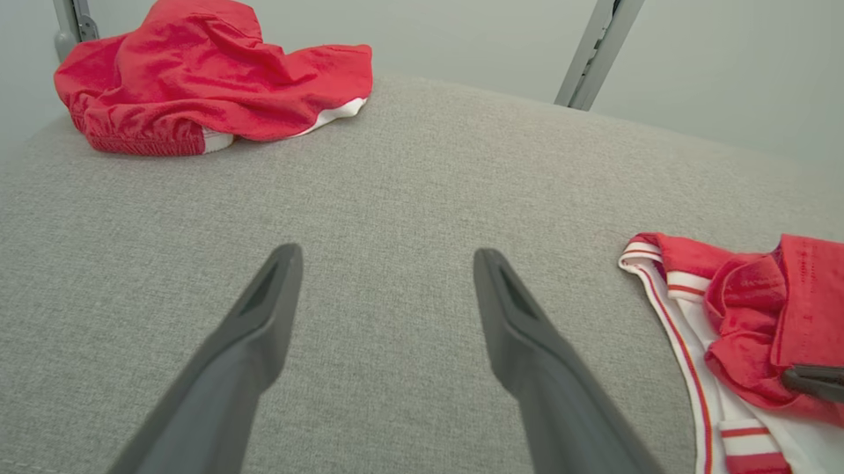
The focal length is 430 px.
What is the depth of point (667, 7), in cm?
74.5
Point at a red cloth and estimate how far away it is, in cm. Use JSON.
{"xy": [177, 78], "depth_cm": 31.2}
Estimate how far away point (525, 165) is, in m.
0.360
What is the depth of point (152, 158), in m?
0.301
